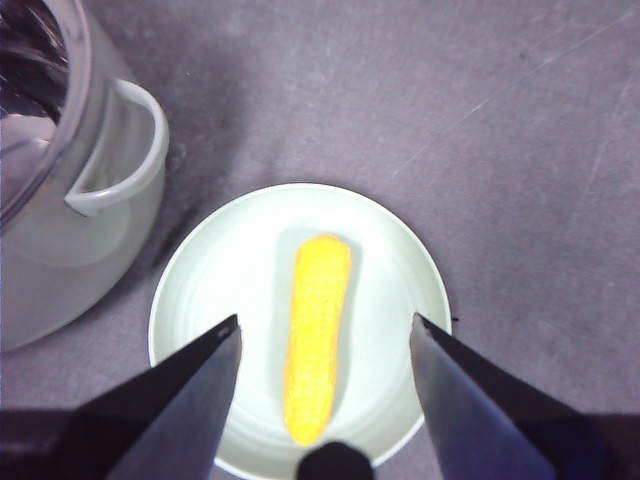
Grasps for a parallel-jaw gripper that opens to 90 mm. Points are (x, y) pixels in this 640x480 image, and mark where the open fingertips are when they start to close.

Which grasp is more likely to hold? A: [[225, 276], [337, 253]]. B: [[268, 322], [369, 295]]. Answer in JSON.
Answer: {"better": "B", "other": "finger_hits_object"}

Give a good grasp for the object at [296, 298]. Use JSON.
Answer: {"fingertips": [[274, 334], [353, 340]]}

